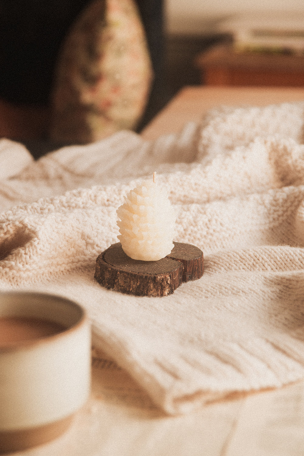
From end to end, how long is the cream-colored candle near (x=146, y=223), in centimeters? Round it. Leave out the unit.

9

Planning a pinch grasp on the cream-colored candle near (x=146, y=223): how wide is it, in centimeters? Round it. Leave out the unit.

6

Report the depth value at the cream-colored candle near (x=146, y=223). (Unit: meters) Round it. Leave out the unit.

0.77

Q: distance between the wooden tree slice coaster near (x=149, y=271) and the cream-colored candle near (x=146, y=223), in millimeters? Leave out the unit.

47

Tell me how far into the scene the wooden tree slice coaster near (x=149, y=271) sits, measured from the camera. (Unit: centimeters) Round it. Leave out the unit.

76

